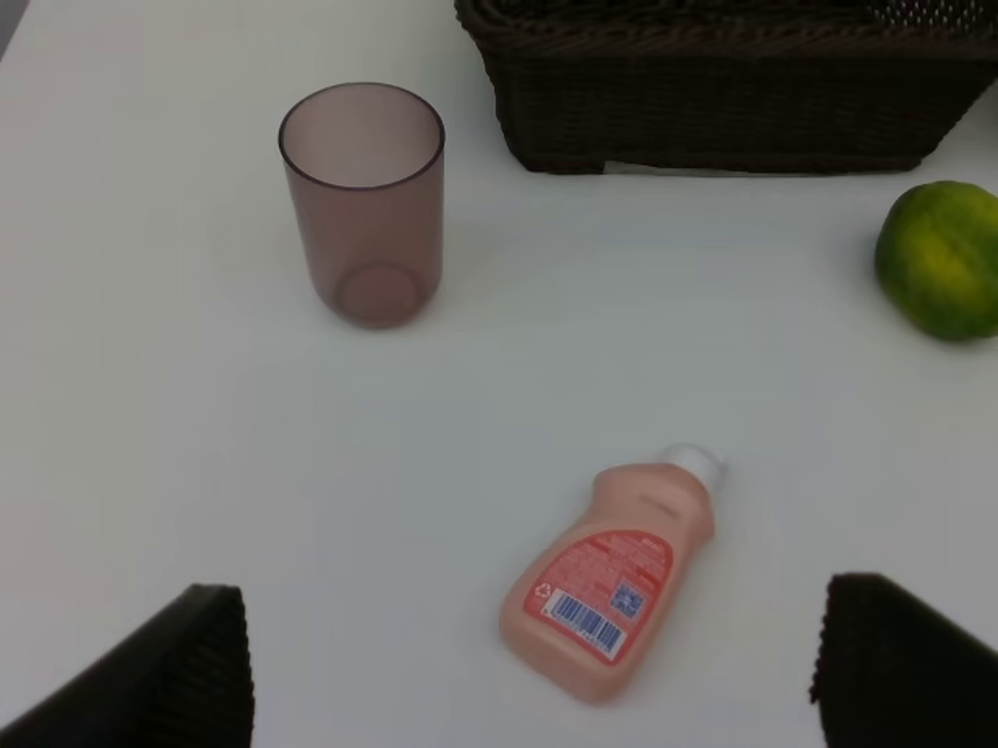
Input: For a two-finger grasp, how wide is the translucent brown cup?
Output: 63 mm
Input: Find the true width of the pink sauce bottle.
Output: 47 mm
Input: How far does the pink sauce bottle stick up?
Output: 33 mm
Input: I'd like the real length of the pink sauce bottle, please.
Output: 114 mm
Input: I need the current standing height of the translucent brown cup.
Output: 99 mm
